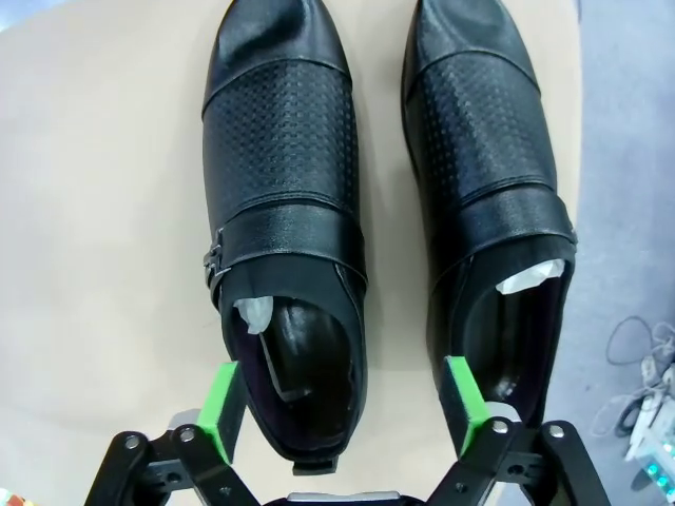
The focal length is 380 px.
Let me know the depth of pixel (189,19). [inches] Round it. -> 8 inches
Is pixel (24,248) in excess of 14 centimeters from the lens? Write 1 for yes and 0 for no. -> 1
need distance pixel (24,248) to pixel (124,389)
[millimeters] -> 146 millimeters
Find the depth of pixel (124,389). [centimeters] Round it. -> 28 centimeters
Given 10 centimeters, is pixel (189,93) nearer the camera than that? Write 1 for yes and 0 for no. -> 0
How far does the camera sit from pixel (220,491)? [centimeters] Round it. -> 8 centimeters
